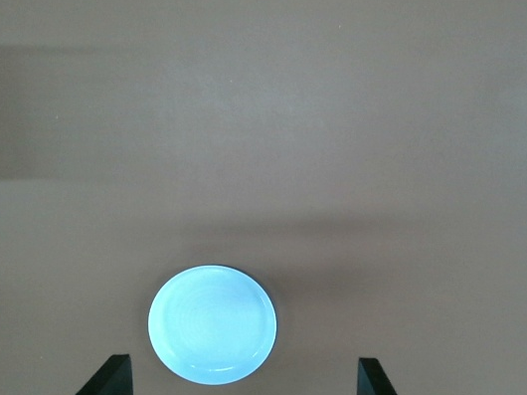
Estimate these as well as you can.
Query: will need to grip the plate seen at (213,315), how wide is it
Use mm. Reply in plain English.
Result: The true width of the plate seen at (213,315) is 186 millimeters.
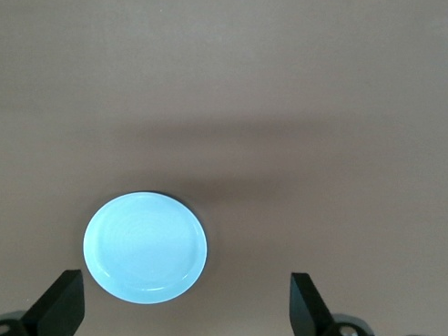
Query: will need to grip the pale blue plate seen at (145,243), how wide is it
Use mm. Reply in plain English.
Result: The true width of the pale blue plate seen at (145,243) is 186 millimeters.
